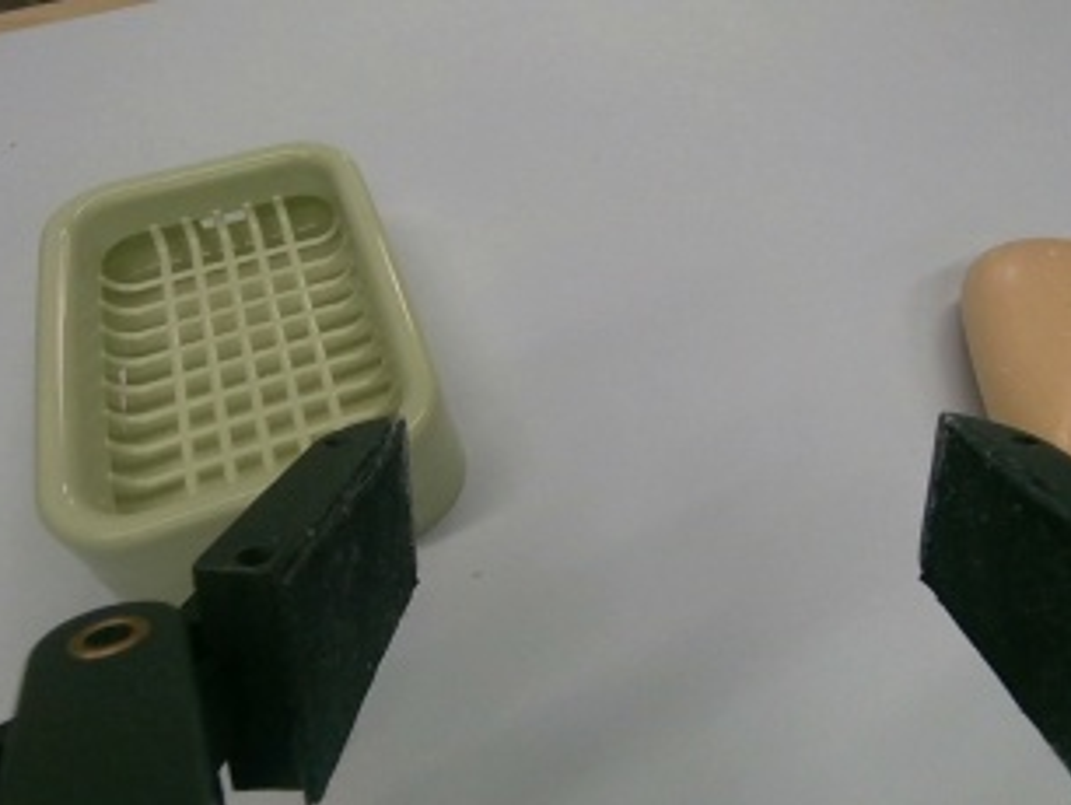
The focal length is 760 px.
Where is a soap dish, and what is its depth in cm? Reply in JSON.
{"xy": [232, 341], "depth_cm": 20.0}
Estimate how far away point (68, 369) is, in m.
0.174
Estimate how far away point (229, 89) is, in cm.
29.6
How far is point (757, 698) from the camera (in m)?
0.161
